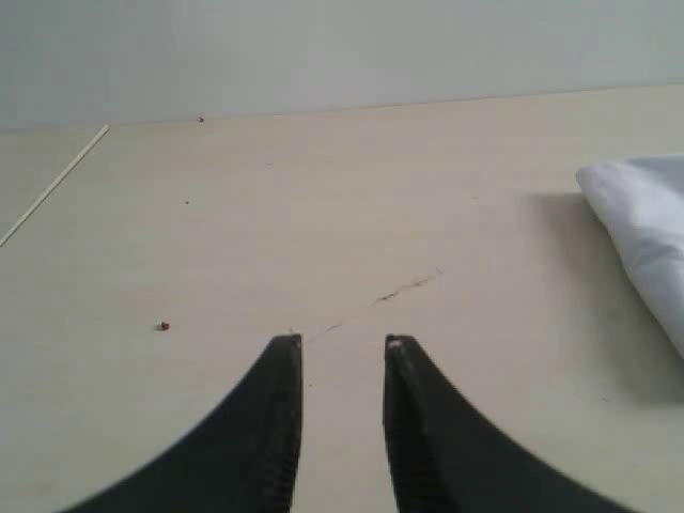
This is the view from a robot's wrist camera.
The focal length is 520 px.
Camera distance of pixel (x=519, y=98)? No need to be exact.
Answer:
0.65 m
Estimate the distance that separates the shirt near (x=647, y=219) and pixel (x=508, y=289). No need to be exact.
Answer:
0.11 m
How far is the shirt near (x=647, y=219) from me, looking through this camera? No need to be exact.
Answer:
0.38 m
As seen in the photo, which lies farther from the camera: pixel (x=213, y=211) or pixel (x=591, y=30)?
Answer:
pixel (x=591, y=30)
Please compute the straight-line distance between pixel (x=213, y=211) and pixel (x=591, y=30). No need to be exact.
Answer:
0.48 m
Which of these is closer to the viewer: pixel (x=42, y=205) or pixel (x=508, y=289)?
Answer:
pixel (x=508, y=289)
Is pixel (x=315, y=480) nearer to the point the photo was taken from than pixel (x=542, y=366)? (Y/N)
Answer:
Y
